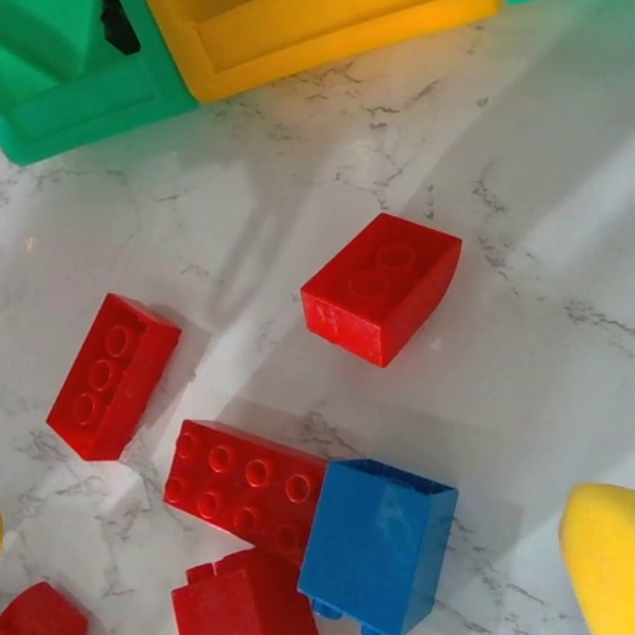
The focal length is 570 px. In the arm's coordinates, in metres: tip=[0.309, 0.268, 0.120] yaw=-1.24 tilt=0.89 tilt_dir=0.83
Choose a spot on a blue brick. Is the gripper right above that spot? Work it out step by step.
Blue brick: at (377, 541)
Going straight down, the gripper lands at: (421, 499)
Gap right in the picture ≈ -0.013 m
Gap up in the picture ≈ -0.011 m
Picture right, in the arm's axes = (cos(yaw), sin(yaw)) = (cos(-1.24), sin(-1.24)) = (0.325, -0.946)
Picture up, in the arm's axes = (-sin(yaw), cos(yaw)) = (0.946, 0.325)
Move = gap right * picture right + gap up * picture up = -0.013 * (0.325, -0.946) + (-0.011) * (0.946, 0.325) = (-0.015, 0.009) m
Goal = tip + move = (0.309, 0.268) + (-0.015, 0.009) = (0.294, 0.277) m
Length of the move = sqrt((-0.015)^2 + 0.009^2) = 0.017 m
Lined up (within 0.02 m)? 0.017 < 0.02, so yes
